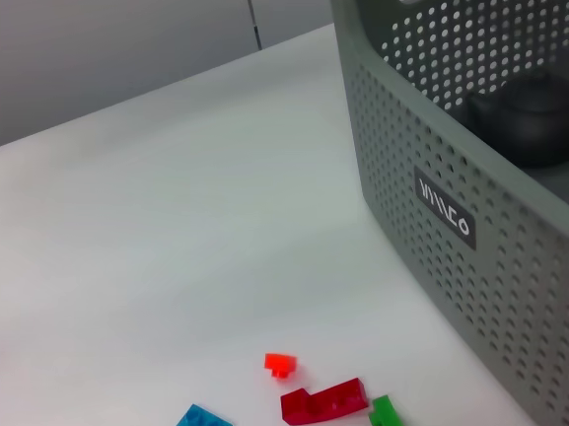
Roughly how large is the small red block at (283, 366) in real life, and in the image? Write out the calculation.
Real size ≈ 2.1 cm
Opposite edges: (264, 366), (297, 366)
Size in the image = 297 - 264 = 33 px
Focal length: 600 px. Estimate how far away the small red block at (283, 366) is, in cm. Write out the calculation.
Depth = focal length × real size / size in the image = 600 × 2.1 / 33 = 38.2 cm
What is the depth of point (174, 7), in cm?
75.7
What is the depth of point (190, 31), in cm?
78.1
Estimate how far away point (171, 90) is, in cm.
69.2
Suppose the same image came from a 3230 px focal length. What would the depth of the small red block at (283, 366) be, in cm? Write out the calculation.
Depth = focal length × real size / size in the image = 3230 × 2.1 / 33 = 205.5 cm
